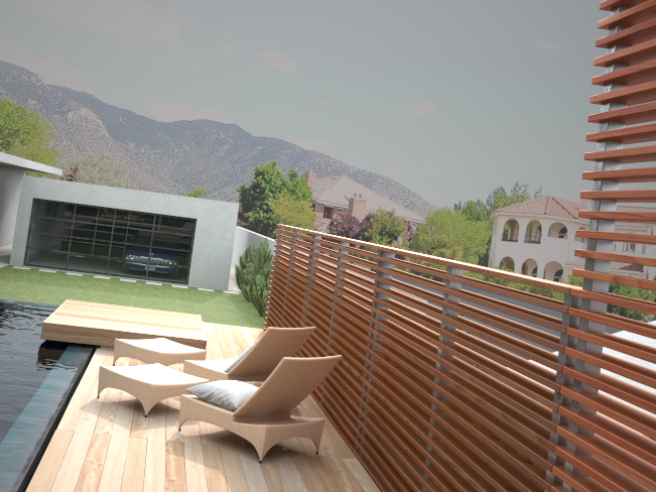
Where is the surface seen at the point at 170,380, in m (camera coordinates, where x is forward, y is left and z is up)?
(8.26, 1.44, -1.22)

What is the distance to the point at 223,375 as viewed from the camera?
29.2 ft

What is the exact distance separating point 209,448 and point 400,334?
6.00 ft

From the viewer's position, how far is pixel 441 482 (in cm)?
549

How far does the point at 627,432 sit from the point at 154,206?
25213 millimetres

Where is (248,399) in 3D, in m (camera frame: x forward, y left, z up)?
(7.12, 0.63, -1.19)

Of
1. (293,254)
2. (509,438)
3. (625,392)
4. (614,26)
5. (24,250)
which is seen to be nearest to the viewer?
(625,392)

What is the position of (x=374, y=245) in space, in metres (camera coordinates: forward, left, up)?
(7.79, -0.40, 0.01)

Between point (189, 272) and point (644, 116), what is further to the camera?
point (189, 272)

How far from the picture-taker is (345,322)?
28.3 ft

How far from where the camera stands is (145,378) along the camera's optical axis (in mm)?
8171

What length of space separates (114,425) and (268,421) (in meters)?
1.28

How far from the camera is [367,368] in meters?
7.68

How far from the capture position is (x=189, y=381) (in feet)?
27.2

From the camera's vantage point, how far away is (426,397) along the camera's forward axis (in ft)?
19.4

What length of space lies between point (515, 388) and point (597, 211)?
110cm

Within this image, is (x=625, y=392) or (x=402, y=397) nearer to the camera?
(x=625, y=392)

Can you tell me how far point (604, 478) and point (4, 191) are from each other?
105 ft

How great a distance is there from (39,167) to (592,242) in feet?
94.5

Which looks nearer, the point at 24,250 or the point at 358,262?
the point at 358,262

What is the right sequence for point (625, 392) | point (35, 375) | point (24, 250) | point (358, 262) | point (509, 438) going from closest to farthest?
point (625, 392), point (509, 438), point (358, 262), point (35, 375), point (24, 250)

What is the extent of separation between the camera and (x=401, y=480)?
6379mm

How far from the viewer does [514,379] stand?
4638 millimetres
